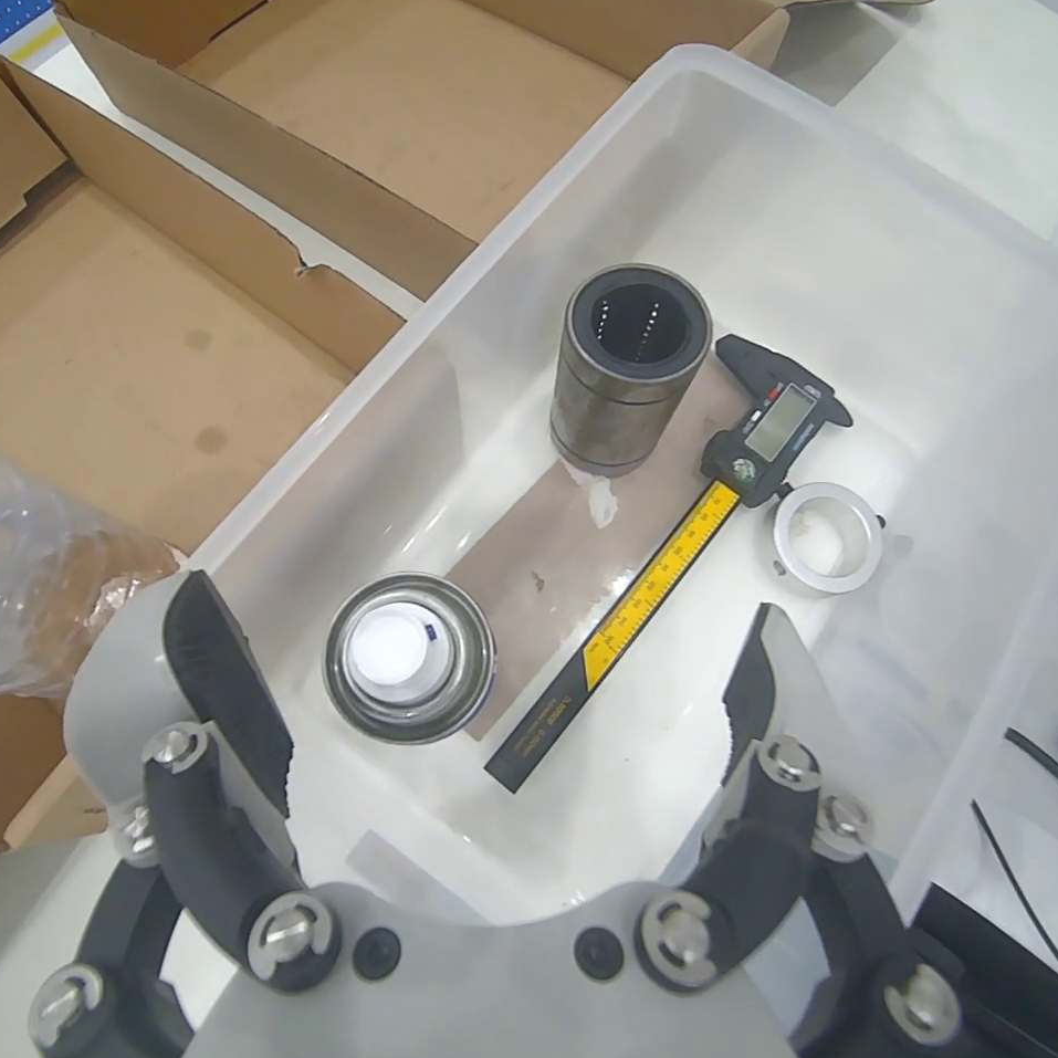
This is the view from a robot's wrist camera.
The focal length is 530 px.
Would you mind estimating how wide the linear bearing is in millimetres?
47 mm
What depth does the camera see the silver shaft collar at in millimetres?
235 mm
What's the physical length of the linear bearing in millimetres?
83 mm
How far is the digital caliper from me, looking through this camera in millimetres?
228 mm
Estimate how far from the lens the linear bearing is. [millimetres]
174 mm
